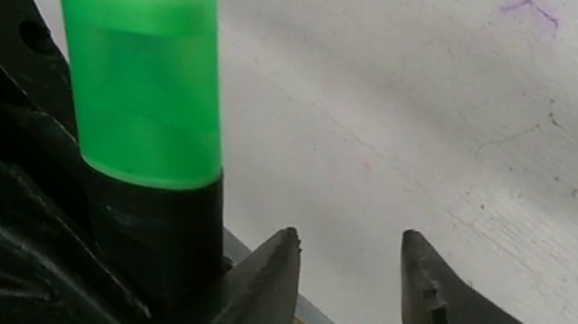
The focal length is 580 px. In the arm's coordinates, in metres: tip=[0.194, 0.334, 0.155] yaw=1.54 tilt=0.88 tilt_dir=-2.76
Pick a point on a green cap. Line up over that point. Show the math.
Green cap: at (140, 25)
Where the gripper would land: (485, 191)
Gap right in the picture ~ 0.001 m
Gap up in the picture ~ 0.046 m
Picture right, in the arm's axes = (cos(yaw), sin(yaw)) = (cos(1.54), sin(1.54)) = (0.031, 1.000)
Picture up, in the arm's axes = (-sin(yaw), cos(yaw)) = (-1.000, 0.031)
Move = gap right * picture right + gap up * picture up = 0.001 * (0.031, 1.000) + 0.046 * (-1.000, 0.031) = (-0.046, 0.002) m
Target = tip + move = (0.194, 0.334) + (-0.046, 0.002) = (0.148, 0.336) m
Distance to move = sqrt((-0.046)**2 + 0.002**2) = 0.046 m
Lined up before moving (within 0.02 m)? 0.046 >= 0.02, so no
